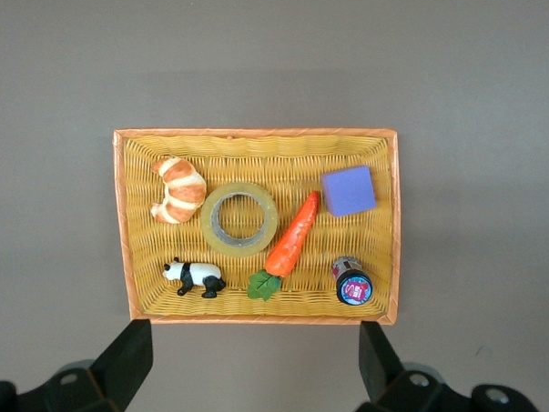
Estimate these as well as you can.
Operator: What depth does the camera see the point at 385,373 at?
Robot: 11.3cm.
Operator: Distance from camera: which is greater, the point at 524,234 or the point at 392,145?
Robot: The point at 524,234.
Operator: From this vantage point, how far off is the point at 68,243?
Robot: 57.2cm.
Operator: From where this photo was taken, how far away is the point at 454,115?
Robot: 54.0cm.
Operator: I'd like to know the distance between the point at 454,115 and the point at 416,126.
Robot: 6.1cm.
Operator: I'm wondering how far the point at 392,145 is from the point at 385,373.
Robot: 41.4cm.
